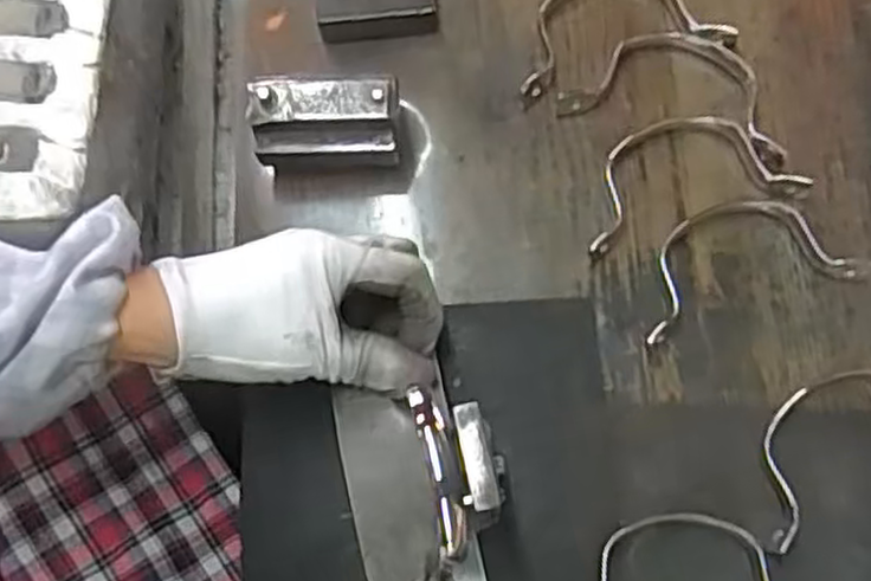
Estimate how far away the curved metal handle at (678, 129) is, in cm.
45.9
